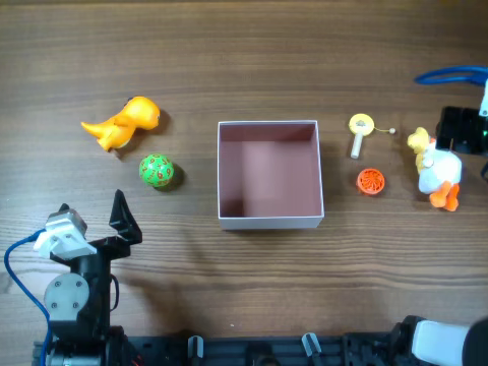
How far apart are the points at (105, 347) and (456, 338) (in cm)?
45.4
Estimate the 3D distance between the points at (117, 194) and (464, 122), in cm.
53.5
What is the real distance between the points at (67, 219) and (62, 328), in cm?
22.6
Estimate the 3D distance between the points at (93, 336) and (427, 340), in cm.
46.0
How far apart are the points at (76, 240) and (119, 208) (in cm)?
7.7
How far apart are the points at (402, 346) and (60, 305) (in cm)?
50.2
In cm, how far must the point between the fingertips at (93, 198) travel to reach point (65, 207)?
4.8
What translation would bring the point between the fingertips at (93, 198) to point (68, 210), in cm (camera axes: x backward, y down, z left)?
-0.9, 2.0, 4.3
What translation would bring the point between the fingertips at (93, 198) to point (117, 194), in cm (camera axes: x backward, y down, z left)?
2.4, -0.7, -4.6
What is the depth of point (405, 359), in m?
0.742
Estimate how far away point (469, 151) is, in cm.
68.2
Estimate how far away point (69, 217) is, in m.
0.765
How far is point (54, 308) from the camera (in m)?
0.577
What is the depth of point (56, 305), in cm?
57.9
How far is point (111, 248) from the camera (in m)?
0.694
